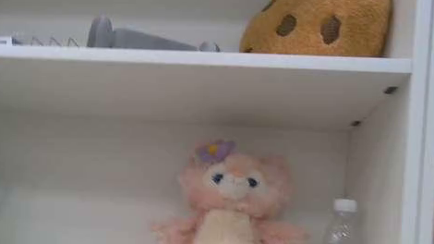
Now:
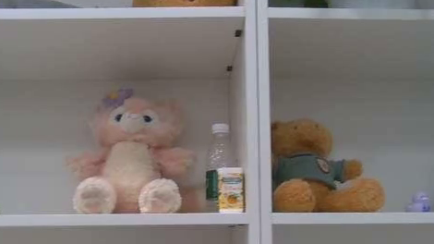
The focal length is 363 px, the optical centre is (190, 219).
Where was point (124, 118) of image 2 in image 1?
[225, 182]
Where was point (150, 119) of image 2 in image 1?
[256, 183]
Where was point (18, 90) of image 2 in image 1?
[100, 128]
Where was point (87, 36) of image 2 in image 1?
[194, 82]
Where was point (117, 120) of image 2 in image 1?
[216, 182]
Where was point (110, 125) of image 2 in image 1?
[206, 186]
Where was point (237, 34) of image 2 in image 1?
[389, 91]
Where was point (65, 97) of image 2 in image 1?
[151, 140]
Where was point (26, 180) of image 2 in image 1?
[98, 232]
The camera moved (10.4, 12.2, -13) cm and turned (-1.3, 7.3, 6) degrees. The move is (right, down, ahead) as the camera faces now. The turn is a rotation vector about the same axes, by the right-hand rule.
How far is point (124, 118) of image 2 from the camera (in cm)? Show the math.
In image 1: (225, 182)
Lens distortion: small
Corrected for the turn = (225, 182) rotated by (1.3, -7.3, -6) degrees = (174, 173)
Disparity in y = 173 − 118 = 55 px
Pixels from centre = 173 − 219 = -46 px
Depth = (focal length × move down − pixels from centre × move ahead) ÷ disparity = (363 × 12.2 − (-46) × (-13)) ÷ 55 = (4428.6 − 598) ÷ 55 = 3830.6 ÷ 55 = 69.6 cm
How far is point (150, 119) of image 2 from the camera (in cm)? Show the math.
In image 1: (256, 183)
Lens distortion: small
Corrected for the turn = (256, 183) rotated by (1.3, -7.3, -6) degrees = (205, 171)
Disparity in x = 205 − 150 = 55 px
Pixels from centre = 205 − 190 = 15 px
Depth = (focal length × move right − pixels from centre × move ahead) ÷ disparity = (363 × 10.4 − 15 × (-13)) ÷ 55 = (3775.2 − (-195)) ÷ 55 = 3970.2 ÷ 55 = 72.2 cm
